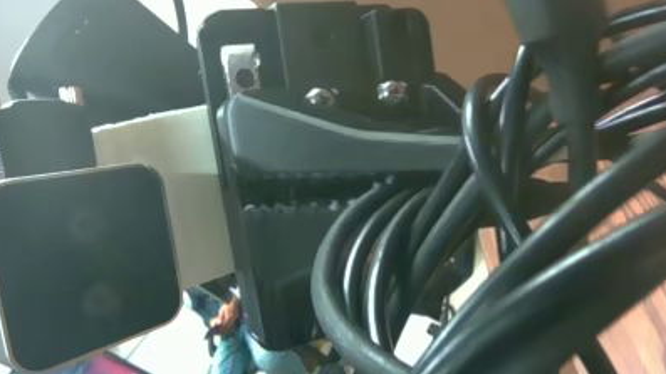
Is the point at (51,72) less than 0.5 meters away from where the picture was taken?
yes
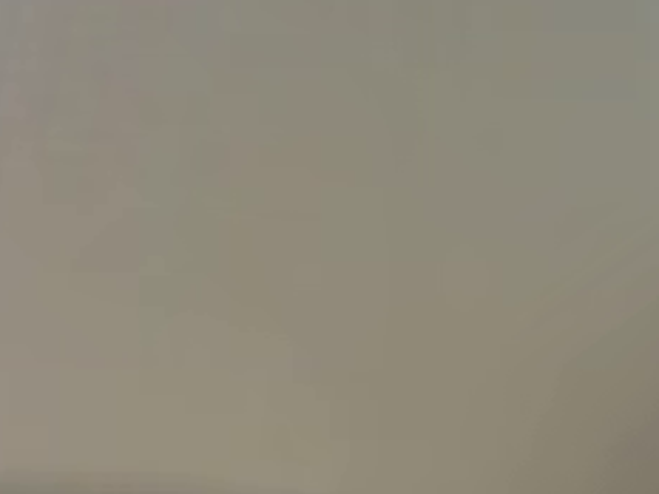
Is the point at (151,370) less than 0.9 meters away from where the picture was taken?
yes
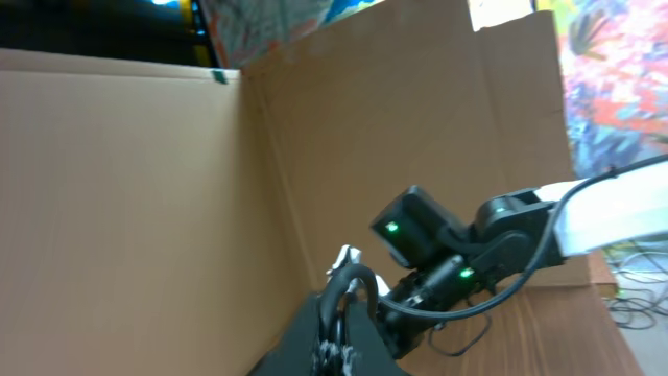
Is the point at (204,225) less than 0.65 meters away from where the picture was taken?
no
